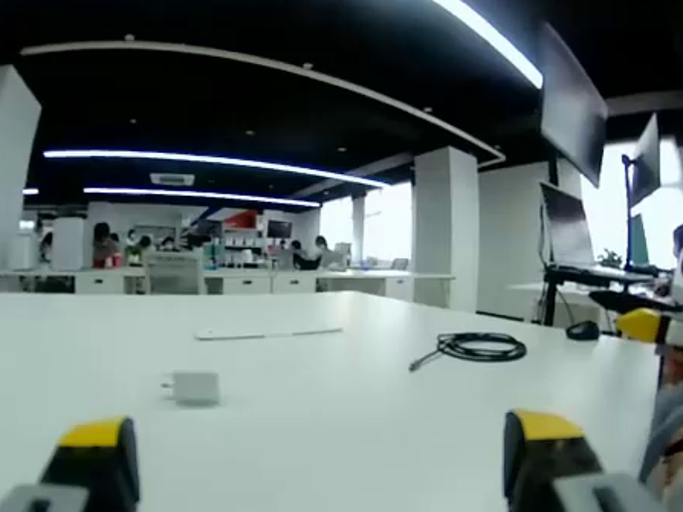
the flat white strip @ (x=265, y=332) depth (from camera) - 594 millimeters
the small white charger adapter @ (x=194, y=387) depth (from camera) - 266 millimeters
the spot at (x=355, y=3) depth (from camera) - 1939 millimeters
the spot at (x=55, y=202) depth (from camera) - 4131 millimeters
